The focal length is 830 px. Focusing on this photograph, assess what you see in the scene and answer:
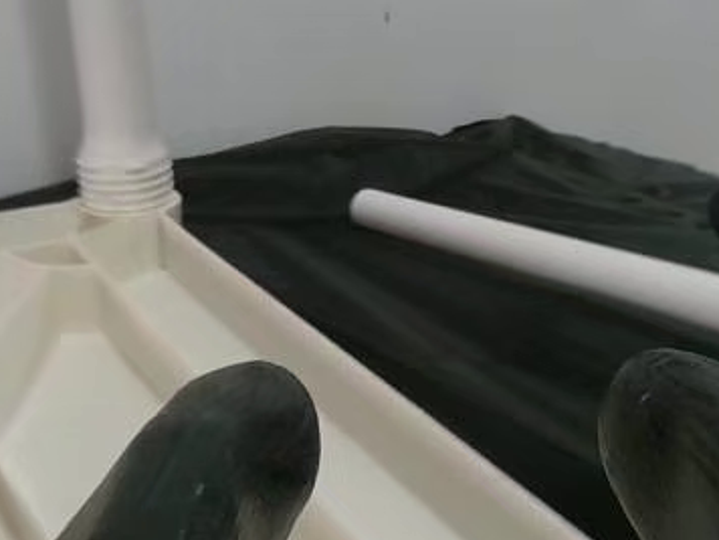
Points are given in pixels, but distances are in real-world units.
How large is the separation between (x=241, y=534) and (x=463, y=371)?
29.8 centimetres

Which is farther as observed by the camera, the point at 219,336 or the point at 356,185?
the point at 356,185

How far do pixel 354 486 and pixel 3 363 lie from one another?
15.3 centimetres

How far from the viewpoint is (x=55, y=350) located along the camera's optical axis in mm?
346

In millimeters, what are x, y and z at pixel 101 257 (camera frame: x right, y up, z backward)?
(-125, 5, -406)

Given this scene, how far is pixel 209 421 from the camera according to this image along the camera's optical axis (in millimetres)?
81

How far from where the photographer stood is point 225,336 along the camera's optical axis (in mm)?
352

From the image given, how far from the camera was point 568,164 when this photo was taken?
2.210ft

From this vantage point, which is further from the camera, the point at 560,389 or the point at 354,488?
the point at 560,389

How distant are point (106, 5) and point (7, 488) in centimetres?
24.9

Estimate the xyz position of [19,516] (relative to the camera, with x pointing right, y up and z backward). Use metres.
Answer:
(-0.103, -0.075, -0.244)

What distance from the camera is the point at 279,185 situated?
547 mm

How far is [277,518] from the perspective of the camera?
8.5 cm

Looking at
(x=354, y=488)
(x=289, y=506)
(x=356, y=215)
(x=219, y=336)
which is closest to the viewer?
(x=289, y=506)

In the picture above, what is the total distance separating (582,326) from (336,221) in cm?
18.3

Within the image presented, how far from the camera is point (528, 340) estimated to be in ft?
1.296

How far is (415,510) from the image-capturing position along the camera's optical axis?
0.253 meters

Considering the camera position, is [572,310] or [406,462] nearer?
[406,462]

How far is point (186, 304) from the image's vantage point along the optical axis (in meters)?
0.375

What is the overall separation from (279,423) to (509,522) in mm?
176

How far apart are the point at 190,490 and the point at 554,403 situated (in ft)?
0.956

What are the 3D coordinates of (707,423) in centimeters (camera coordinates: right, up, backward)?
(3.3, -1.4, -7.4)

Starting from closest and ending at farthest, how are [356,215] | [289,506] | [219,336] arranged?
[289,506] → [219,336] → [356,215]
